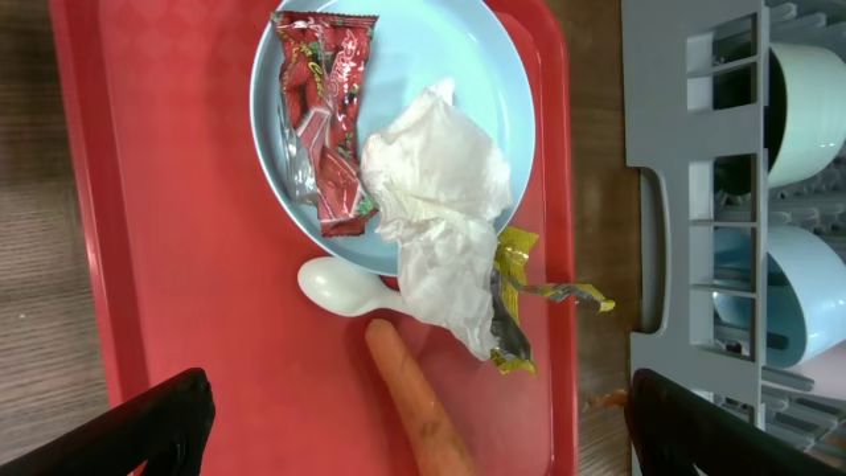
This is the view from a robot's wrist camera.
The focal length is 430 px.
<question>The light blue round plate or the white tissue, which one's closer?</question>
<answer>the white tissue</answer>
<question>From this photo, how wide is the white spoon @ (345, 290)? Use millimetres.</question>
<answer>around 29 mm</answer>
<question>The white spoon @ (345, 290), length end to end? Use millimetres.</question>
<answer>around 60 mm</answer>
<question>what's the real distance the light blue round plate @ (442, 39) to the white spoon @ (345, 290)
Use millimetres.</question>
<answer>around 171 mm</answer>
